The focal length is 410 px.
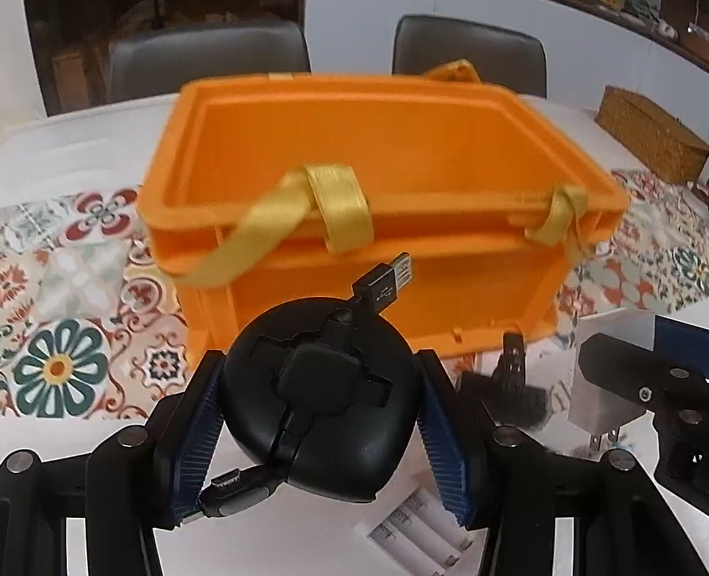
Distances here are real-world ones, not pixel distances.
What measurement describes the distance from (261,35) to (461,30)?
0.410 m

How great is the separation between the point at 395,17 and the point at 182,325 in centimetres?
109.4

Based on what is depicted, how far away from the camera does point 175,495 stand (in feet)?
0.225

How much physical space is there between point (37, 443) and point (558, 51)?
1687mm

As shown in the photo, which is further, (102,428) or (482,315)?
(482,315)

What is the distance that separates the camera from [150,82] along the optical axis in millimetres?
594

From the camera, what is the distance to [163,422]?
0.276 feet

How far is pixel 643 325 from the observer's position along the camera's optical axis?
0.468 ft

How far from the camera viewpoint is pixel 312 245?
19.3 centimetres

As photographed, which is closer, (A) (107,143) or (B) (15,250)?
(B) (15,250)

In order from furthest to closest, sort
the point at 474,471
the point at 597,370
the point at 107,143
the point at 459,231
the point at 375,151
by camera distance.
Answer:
the point at 107,143 → the point at 375,151 → the point at 459,231 → the point at 597,370 → the point at 474,471

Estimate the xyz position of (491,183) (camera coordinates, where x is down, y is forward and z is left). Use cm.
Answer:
(-9.8, 36.8, -13.4)

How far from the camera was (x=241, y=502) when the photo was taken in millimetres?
84

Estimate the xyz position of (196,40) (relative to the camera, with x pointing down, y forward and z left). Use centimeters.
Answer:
(-44.1, 58.7, 27.6)

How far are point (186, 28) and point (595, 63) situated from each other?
1506mm

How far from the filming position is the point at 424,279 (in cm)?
24.3

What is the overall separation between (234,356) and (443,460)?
6.1cm

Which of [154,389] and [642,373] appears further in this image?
[154,389]

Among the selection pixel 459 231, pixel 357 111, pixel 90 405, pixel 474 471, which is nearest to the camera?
pixel 474 471

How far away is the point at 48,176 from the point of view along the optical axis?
0.418 m

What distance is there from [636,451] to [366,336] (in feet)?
0.966

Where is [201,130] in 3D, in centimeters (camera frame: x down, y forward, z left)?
(-11.0, 25.6, 10.7)

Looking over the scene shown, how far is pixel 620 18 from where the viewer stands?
115.1 cm
